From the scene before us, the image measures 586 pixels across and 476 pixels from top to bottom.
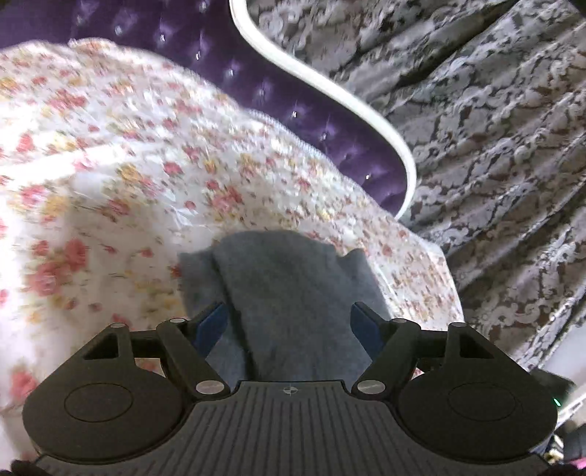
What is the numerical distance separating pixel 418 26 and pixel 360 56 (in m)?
0.181

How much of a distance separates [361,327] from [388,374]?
70 mm

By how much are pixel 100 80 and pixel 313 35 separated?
20.94 inches

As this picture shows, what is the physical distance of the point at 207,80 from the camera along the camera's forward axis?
52.7 centimetres

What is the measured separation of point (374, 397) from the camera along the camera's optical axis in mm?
55

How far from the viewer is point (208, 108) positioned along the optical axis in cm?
43.0

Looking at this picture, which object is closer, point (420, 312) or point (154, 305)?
point (154, 305)

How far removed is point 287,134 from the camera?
601mm

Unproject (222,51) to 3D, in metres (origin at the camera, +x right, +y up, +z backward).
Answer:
(-0.152, 0.441, -0.493)

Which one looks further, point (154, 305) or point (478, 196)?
point (478, 196)

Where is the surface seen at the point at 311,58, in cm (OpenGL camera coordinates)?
(5.6, 47.0, -57.0)

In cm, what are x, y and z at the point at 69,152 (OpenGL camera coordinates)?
(-20.5, 8.7, -18.1)

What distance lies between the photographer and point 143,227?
207 millimetres

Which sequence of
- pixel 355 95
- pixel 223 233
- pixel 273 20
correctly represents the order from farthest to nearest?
pixel 355 95 > pixel 273 20 > pixel 223 233

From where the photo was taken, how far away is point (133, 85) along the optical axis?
1.012ft

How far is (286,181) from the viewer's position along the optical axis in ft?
1.471

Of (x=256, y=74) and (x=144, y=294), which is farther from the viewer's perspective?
(x=256, y=74)

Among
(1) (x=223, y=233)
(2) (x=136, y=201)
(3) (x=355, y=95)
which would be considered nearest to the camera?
(2) (x=136, y=201)

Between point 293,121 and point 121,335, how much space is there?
2.097ft

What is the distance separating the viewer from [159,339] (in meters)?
0.084

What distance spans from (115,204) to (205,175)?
127 millimetres

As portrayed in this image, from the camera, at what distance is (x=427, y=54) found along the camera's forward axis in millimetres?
506

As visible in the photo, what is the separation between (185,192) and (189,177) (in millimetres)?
27
